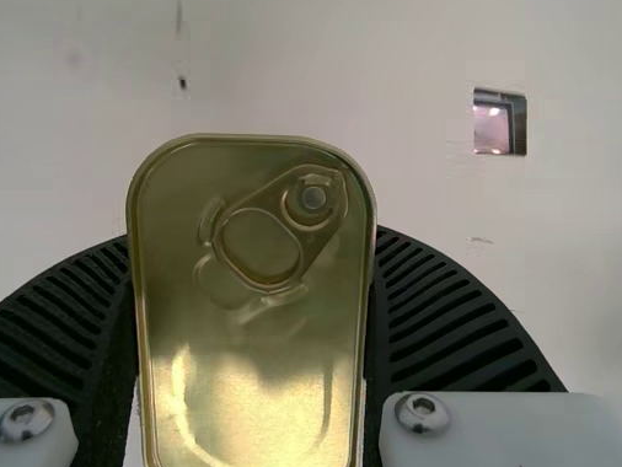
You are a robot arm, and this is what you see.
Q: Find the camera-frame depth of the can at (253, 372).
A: 11.0 cm.
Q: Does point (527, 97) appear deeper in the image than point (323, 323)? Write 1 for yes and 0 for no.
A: 1
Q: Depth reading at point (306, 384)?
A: 11.1 cm.
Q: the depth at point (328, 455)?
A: 11.3 cm.
